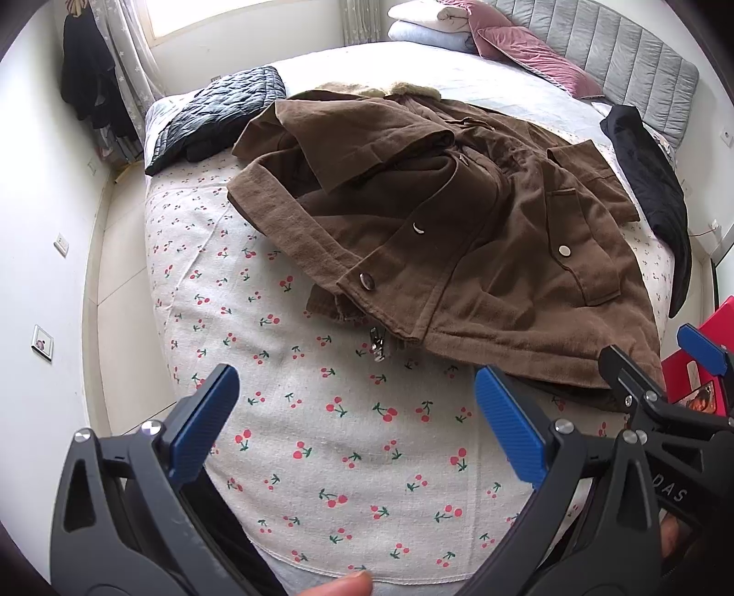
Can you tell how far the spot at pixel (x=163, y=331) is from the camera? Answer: 23.4 cm, roughly.
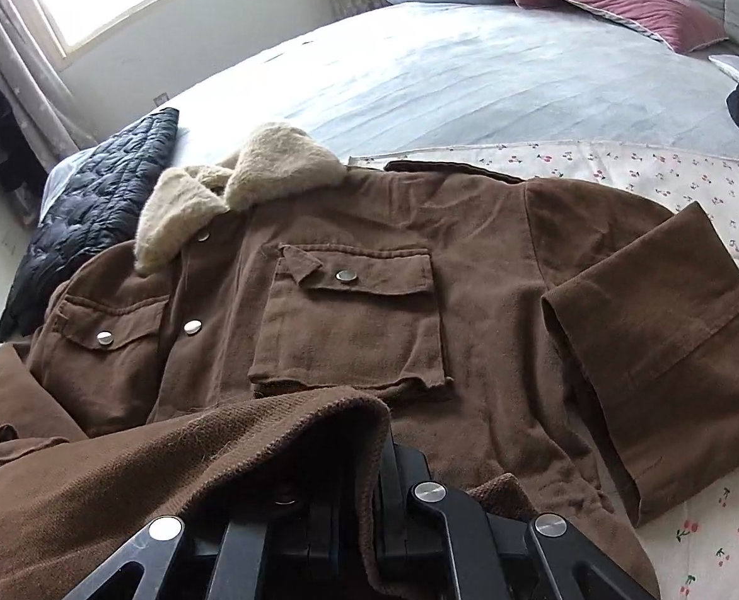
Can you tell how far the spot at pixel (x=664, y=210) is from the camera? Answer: 24.7 cm, roughly.
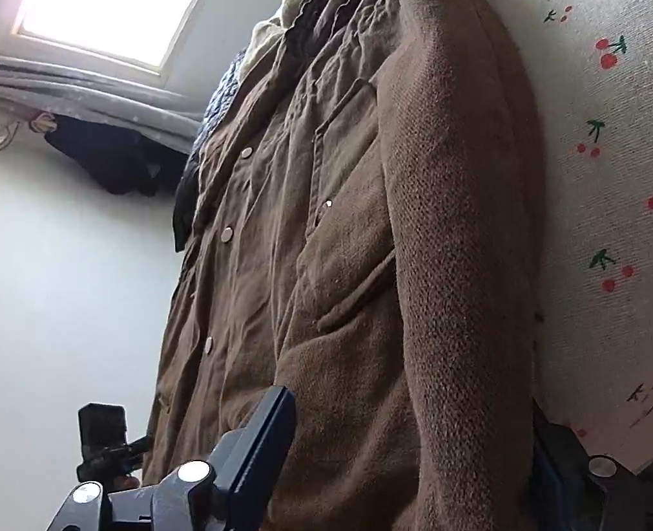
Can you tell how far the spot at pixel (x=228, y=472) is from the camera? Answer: 8.1 cm, roughly.
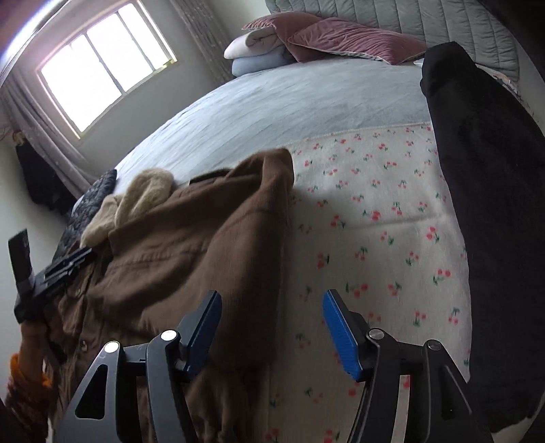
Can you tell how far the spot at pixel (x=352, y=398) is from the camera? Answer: 11.3 cm, roughly.
